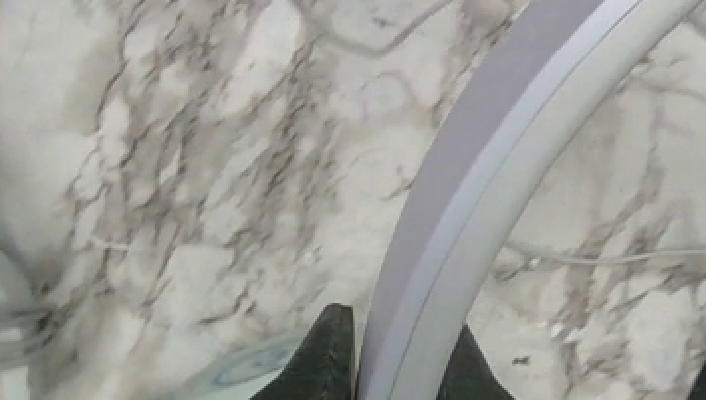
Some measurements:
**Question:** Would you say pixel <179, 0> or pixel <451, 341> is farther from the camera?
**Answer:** Pixel <179, 0>

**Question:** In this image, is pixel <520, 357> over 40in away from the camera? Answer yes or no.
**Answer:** No

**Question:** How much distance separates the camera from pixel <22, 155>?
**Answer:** 17.1in

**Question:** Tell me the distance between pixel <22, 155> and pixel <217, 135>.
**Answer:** 3.7in

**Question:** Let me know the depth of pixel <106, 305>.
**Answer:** 16.8in

